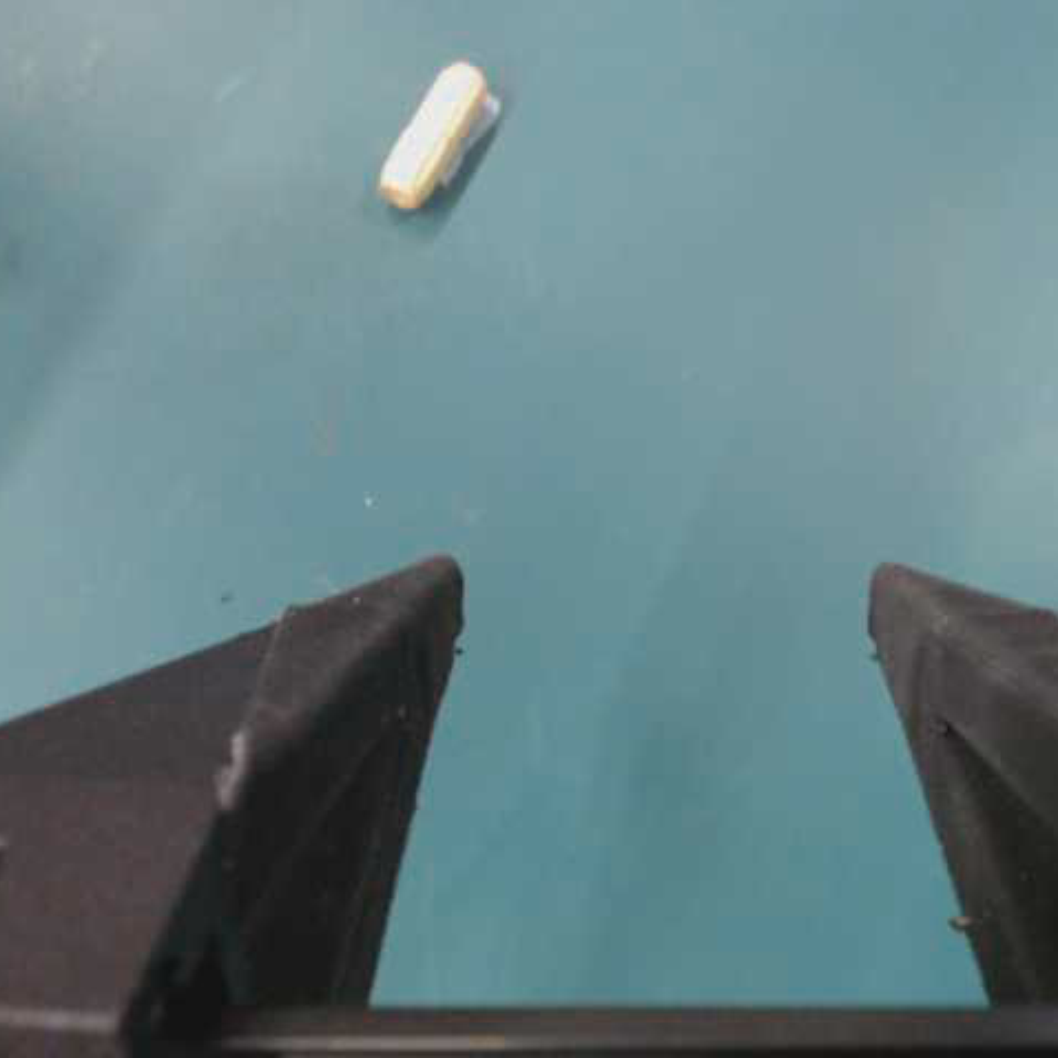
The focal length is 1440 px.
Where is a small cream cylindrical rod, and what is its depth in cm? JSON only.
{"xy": [437, 133], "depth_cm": 21.5}
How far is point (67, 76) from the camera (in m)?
0.21
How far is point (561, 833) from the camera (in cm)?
20.3
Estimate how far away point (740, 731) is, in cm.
21.2
